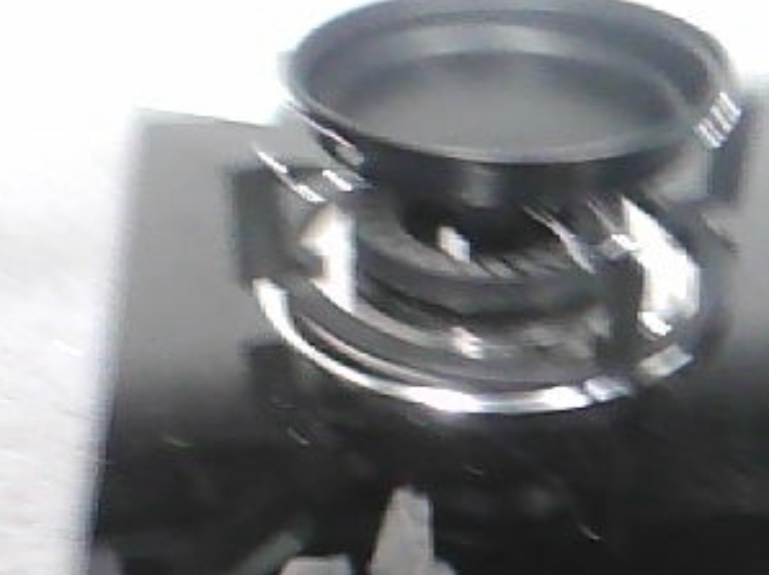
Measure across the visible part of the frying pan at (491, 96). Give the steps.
Actual span ≈ 15.7 cm
Edges: (300, 111), (732, 80)
Apparent span = √((732 - 300)² + (111 - 80)²) = 433 px
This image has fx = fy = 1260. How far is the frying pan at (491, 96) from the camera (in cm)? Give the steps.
Distance from the camera = focal length × actual span / apparent span = 1260 × 15.7 / 433 = 45.7 cm
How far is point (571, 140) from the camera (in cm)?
44.9
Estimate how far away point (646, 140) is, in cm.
40.6
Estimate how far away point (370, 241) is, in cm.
45.9
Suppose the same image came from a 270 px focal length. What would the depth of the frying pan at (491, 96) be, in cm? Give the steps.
Distance from the camera = focal length × actual span / apparent span = 270 × 15.7 / 433 = 9.8 cm
